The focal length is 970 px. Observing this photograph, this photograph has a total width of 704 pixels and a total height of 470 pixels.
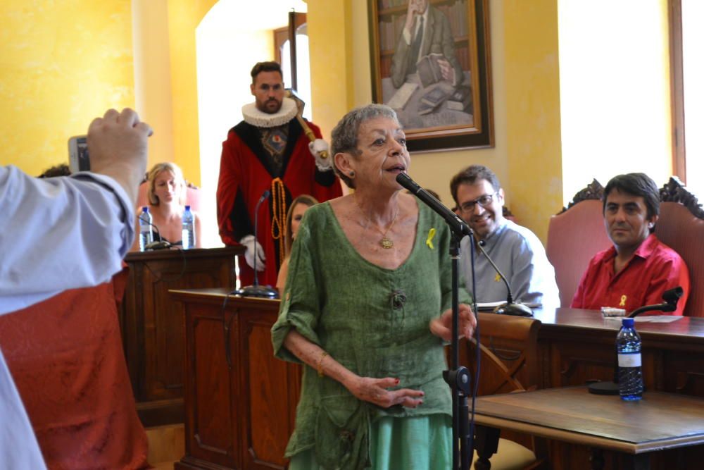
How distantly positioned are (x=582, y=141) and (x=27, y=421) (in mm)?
4395

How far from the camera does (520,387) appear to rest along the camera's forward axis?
3.01 meters

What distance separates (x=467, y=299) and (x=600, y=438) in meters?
0.45

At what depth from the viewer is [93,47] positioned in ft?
26.8

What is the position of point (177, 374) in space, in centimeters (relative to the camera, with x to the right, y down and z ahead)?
(-97, 77, 533)

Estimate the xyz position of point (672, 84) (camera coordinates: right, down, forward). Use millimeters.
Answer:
(1780, -836, 5359)

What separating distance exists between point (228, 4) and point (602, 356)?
19.0ft

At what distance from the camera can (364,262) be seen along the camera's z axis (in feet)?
7.40

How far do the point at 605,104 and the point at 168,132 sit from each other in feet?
14.4

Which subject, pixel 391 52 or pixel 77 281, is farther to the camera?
pixel 391 52

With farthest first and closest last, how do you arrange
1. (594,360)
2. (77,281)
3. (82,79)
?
1. (82,79)
2. (594,360)
3. (77,281)

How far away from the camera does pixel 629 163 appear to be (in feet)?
17.3

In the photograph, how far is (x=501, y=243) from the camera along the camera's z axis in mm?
4109

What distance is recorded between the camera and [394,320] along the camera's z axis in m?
2.22

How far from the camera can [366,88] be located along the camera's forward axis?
6.45 metres

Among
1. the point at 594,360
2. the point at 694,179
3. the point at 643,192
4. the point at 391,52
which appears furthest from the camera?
the point at 391,52

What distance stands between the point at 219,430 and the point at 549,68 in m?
2.57

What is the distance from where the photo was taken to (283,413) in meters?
4.07

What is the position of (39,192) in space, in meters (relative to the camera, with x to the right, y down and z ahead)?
(-0.35, -0.05, 1.07)

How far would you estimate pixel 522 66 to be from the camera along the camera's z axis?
5402 mm

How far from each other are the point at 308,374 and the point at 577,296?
77.0 inches

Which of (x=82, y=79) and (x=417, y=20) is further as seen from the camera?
(x=82, y=79)

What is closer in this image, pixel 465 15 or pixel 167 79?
pixel 465 15
